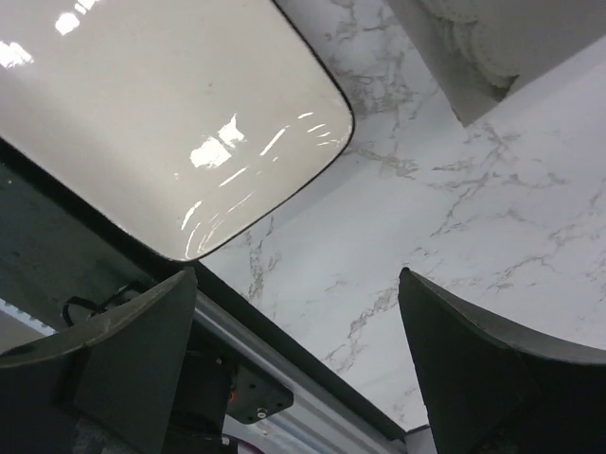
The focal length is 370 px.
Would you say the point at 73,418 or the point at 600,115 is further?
the point at 600,115

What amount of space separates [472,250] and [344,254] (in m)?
0.10

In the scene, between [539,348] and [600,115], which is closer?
[539,348]

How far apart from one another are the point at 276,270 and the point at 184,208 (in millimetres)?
83

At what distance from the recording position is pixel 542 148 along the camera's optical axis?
8.97 inches

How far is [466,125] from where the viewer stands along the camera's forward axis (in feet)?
0.68

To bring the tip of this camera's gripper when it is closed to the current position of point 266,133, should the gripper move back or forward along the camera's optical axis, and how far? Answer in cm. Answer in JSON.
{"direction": "forward", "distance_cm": 7.6}

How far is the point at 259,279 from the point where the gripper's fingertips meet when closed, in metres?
0.15

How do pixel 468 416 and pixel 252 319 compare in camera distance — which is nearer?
pixel 468 416

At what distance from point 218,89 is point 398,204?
136 mm

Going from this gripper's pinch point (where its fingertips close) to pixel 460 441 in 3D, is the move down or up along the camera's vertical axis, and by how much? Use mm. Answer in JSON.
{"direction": "down", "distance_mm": 33}

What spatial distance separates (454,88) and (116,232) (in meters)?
0.24

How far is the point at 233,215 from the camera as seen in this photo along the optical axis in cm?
24.7

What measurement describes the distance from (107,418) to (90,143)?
19.7 cm

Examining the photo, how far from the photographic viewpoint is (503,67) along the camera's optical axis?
0.560 ft

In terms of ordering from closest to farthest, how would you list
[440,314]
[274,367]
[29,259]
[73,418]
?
[73,418], [440,314], [29,259], [274,367]

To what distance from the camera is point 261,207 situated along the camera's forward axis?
248mm

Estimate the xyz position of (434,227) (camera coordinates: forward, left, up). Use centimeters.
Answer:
(26.2, -9.4, 0.0)

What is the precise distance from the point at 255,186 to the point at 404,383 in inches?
10.01

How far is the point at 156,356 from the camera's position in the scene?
0.353 feet

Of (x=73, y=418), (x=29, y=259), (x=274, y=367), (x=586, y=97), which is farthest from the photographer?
(x=274, y=367)

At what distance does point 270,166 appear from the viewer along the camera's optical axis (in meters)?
0.24

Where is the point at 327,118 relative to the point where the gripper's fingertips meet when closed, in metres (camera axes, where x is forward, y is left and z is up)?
(0.066, -0.017, 0.084)

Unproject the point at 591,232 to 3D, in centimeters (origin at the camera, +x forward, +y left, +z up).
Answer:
(26.3, -20.8, -0.3)

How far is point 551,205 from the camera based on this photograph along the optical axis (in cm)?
25.1

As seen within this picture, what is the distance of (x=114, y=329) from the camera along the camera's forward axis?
3.43 inches

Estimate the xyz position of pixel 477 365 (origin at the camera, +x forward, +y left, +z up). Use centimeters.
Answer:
(8.3, -4.0, -3.1)
